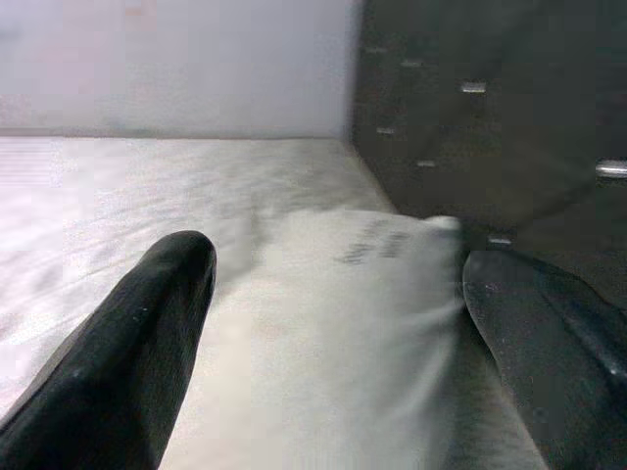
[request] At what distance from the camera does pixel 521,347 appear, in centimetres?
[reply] Roughly 7.9 centimeters
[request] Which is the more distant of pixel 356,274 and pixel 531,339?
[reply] Pixel 356,274
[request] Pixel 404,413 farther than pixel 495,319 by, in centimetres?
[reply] Roughly 28.5 centimeters
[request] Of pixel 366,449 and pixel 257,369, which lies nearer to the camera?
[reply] Pixel 366,449
